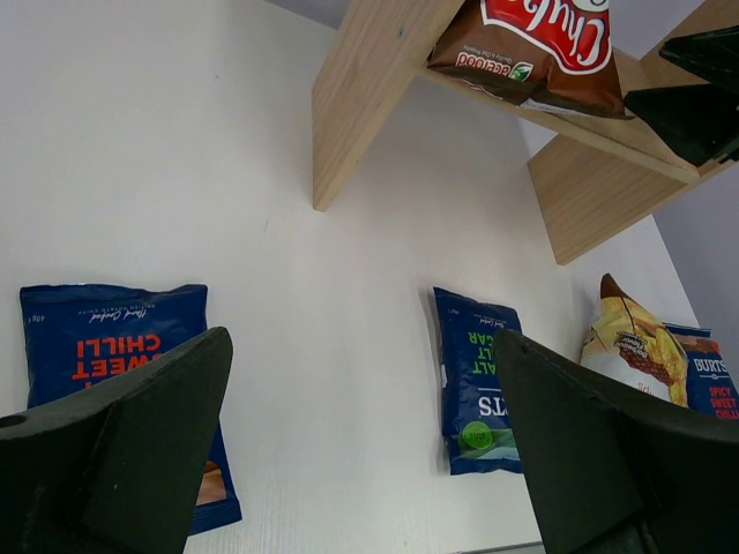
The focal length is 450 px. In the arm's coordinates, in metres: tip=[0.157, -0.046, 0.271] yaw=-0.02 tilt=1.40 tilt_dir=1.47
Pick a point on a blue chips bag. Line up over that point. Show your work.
Blue chips bag: at (476, 427)
Where the gripper would land: (222, 453)
Gap right in the image: about 0.238 m
Gap up in the image: about 0.039 m
Image right, in the arm's axes = (cos(yaw), sin(yaw)) = (cos(-0.02), sin(-0.02)) = (1.000, -0.020)
Image up, in the arm's axes = (-sin(yaw), cos(yaw)) = (0.020, 1.000)
Move = gap right * image right + gap up * image up = 0.238 * (1.000, -0.020) + 0.039 * (0.020, 1.000) = (0.239, 0.034) m
Goal = tip + move = (0.157, -0.046) + (0.239, 0.034) = (0.396, -0.012) m
Length of the move = sqrt(0.239^2 + 0.034^2) = 0.241 m
Lined up already (within 0.02 m)? 0.241 >= 0.02, so no
